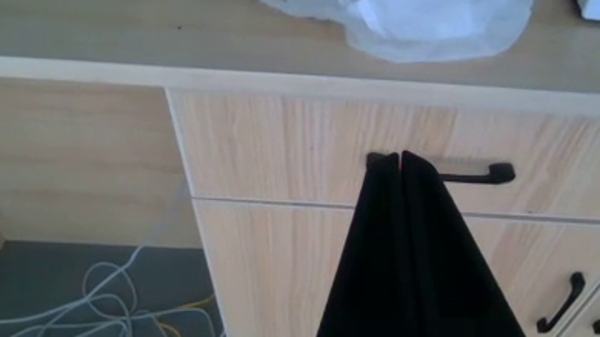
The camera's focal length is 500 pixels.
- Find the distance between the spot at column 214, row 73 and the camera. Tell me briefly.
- Its depth is about 382 mm.
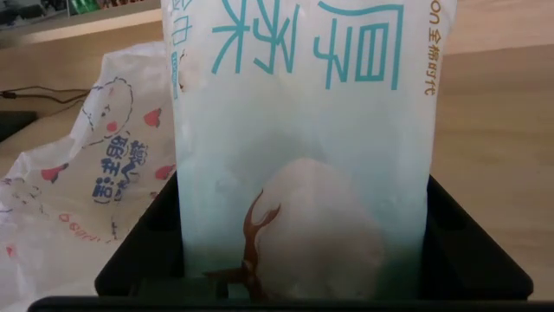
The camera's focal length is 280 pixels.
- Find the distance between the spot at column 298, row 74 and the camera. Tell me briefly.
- Its depth is about 73 mm.
